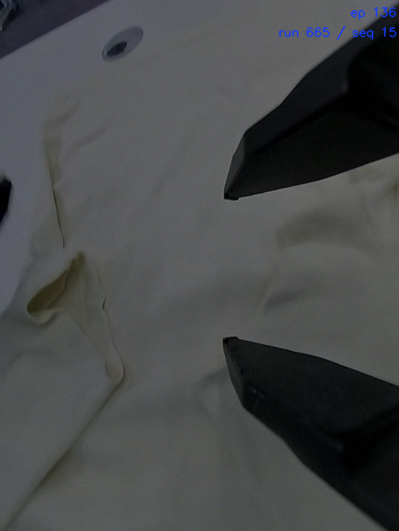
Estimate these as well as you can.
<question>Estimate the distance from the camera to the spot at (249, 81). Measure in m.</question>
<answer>0.206m.</answer>
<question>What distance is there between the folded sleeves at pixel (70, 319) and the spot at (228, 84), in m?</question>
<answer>0.228m.</answer>
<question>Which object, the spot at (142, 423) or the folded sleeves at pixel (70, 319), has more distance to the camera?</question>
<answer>The folded sleeves at pixel (70, 319).</answer>
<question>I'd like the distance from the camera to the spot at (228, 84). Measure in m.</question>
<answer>0.215m.</answer>
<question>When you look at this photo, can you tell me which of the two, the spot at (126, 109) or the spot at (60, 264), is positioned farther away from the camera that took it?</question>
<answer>The spot at (126, 109).</answer>
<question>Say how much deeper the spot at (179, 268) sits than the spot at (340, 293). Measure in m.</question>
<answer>0.046m.</answer>
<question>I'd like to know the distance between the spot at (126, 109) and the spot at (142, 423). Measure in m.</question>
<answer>0.280m.</answer>
